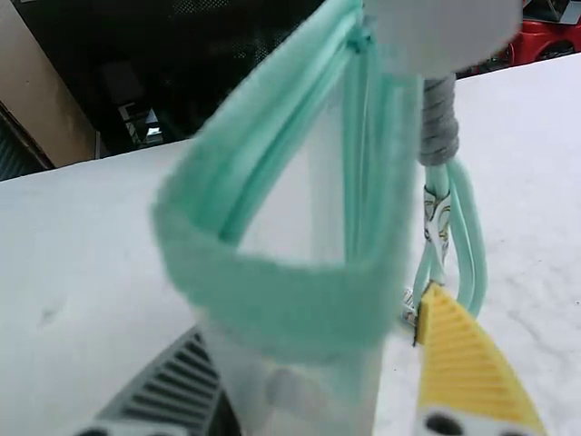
- the surface at (159, 401) to the surface at (122, 94) dist: 147.9 cm
- nearest pick (the surface at (159, 401), the surface at (122, 94)): the surface at (159, 401)
- the surface at (129, 374)/the surface at (149, 161) closer to camera: the surface at (129, 374)
- the surface at (428, 414) depth (from camera): 8.1 cm
